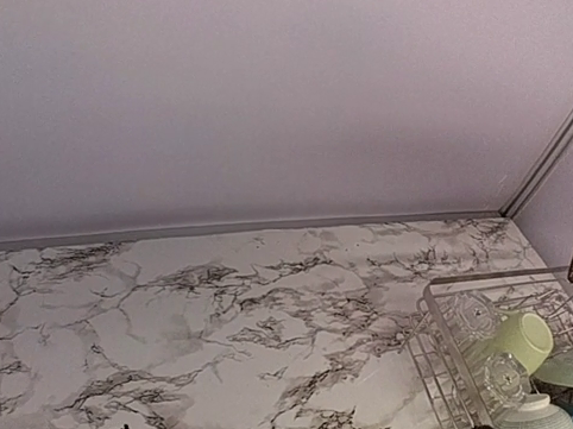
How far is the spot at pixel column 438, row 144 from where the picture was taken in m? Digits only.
0.620
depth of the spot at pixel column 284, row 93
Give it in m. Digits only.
0.462
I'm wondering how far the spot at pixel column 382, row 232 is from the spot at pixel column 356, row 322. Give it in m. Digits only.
0.200
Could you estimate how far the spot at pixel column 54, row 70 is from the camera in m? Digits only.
0.338
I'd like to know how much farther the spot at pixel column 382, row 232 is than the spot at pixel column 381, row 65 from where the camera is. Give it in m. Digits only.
0.172
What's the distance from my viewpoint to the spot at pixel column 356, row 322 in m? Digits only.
0.497
